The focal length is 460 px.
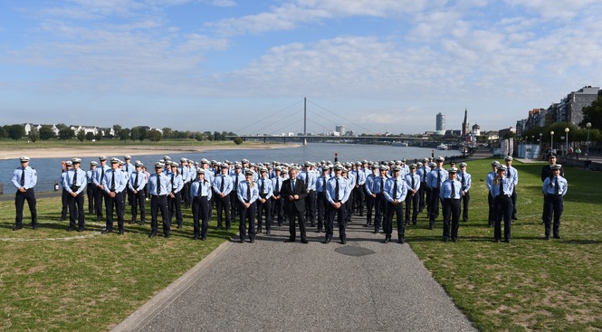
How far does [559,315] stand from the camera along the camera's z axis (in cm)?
715

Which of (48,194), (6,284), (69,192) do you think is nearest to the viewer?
(6,284)

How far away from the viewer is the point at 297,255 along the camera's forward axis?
1140 centimetres

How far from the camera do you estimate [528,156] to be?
67309 millimetres

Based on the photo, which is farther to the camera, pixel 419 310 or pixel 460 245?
pixel 460 245

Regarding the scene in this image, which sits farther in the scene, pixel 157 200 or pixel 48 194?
pixel 48 194

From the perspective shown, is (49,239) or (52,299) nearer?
(52,299)

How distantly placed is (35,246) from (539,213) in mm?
16692

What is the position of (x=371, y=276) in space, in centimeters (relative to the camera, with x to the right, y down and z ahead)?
(147, 229, 949)

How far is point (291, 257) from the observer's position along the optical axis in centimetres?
1119

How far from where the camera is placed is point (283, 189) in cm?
1313

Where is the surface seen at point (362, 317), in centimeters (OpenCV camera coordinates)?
(97, 239, 725)

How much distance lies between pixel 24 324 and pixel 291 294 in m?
4.14

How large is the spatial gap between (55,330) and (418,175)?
12.8 metres

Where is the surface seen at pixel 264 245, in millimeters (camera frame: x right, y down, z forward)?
(-998, 2200, 12667)

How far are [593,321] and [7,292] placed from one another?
9672 mm

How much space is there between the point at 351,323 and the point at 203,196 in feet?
24.6

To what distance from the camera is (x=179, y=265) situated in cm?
1031

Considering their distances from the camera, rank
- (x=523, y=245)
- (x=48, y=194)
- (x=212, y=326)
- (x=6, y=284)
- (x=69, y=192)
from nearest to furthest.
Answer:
(x=212, y=326), (x=6, y=284), (x=523, y=245), (x=69, y=192), (x=48, y=194)

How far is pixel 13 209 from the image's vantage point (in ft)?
71.5

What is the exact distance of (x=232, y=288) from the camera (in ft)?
28.6

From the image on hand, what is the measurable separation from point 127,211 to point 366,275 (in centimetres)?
1385

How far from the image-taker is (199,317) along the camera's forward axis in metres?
7.25
